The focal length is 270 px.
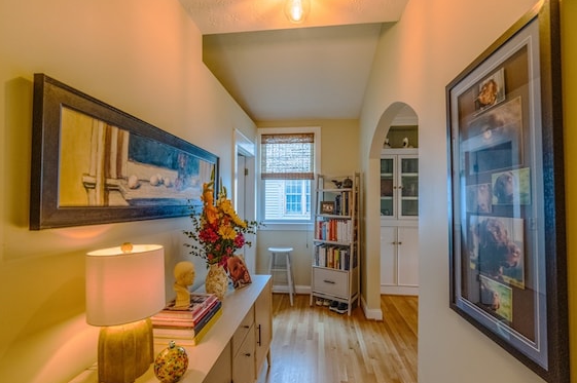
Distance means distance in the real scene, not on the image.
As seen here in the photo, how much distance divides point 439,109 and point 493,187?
0.59 m

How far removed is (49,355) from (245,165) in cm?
319

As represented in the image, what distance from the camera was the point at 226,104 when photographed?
2.70 metres

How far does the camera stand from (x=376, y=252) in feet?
10.3

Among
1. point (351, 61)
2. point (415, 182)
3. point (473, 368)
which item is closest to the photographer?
point (473, 368)

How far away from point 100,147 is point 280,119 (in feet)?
10.6

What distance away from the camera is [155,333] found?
3.75 feet

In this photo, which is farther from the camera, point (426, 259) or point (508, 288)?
point (426, 259)

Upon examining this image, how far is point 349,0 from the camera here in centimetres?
172

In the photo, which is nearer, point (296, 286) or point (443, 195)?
point (443, 195)

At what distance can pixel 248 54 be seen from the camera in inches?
111

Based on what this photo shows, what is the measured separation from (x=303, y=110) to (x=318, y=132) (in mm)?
414

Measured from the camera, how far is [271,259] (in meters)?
3.82

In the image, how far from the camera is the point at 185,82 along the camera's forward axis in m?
1.84

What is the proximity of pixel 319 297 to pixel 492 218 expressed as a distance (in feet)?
9.94

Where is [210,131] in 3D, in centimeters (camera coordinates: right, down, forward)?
(-65, -50, 228)

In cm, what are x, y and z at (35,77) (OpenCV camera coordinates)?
(-75, -34, 82)

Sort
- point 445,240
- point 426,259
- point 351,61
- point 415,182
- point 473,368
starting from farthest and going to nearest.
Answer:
1. point 415,182
2. point 351,61
3. point 426,259
4. point 445,240
5. point 473,368

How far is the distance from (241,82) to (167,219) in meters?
2.21

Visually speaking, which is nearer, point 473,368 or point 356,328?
point 473,368

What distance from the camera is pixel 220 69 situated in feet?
9.83

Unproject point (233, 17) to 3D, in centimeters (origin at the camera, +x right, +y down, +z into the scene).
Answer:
(-37, -119, 188)

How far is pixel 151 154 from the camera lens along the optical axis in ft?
4.49
